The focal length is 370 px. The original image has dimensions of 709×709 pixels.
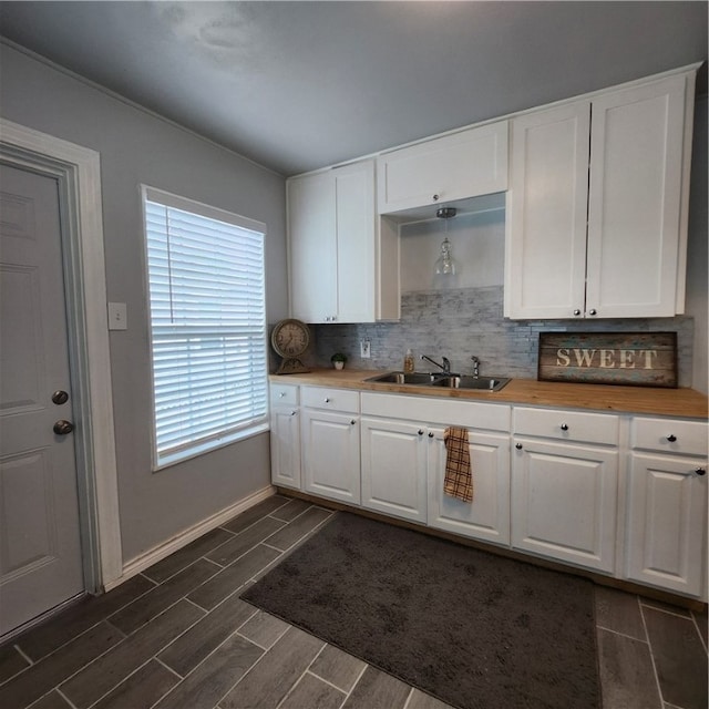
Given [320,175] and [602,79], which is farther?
[320,175]

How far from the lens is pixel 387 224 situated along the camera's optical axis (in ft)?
8.70

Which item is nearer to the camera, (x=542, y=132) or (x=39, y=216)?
(x=39, y=216)

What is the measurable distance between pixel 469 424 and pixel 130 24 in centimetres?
230

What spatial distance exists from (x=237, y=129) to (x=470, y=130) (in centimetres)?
135

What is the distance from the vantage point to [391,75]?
1714 millimetres

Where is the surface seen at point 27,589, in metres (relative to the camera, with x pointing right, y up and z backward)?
(-1.44, -1.04, -1.65)

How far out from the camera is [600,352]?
7.22ft

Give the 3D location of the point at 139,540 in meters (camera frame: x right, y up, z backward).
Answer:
(-1.15, -0.99, -2.00)

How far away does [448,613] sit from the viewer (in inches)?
66.2

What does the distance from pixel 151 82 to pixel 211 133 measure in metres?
0.49

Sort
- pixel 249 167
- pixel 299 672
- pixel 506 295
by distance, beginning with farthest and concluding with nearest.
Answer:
pixel 249 167
pixel 506 295
pixel 299 672

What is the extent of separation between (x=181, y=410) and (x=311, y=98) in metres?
1.84

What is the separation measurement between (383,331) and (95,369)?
1.92 metres

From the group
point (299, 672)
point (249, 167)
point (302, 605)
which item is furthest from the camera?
point (249, 167)

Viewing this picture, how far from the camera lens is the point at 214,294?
2389 millimetres

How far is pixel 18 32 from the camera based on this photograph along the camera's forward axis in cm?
144

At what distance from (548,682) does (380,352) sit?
6.91 ft

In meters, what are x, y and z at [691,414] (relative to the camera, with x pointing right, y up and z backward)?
(1.42, -0.25, -1.58)

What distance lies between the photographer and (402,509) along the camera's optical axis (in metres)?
2.32

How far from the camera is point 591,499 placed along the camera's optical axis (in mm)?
1806

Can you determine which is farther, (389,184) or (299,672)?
(389,184)

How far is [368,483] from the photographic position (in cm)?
242
